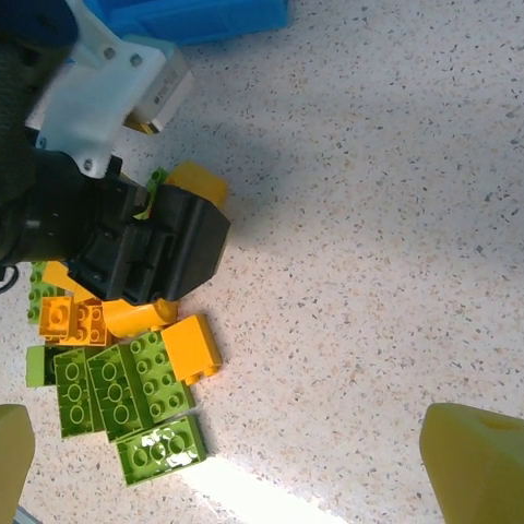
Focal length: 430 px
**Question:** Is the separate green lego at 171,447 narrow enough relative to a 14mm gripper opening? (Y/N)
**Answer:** N

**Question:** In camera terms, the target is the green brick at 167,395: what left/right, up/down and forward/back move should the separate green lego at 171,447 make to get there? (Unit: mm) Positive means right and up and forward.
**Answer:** -4, 33, 10

